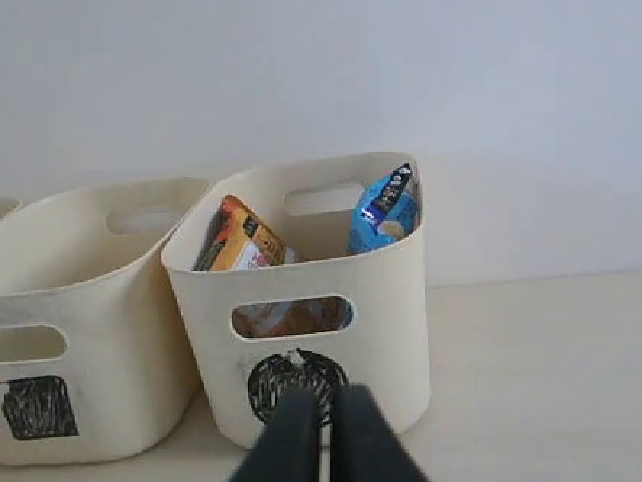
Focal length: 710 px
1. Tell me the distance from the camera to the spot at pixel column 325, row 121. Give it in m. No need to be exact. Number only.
0.65
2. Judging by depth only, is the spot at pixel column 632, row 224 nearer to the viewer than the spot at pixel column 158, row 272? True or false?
false
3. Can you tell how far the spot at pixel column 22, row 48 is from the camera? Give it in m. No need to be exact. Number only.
0.67
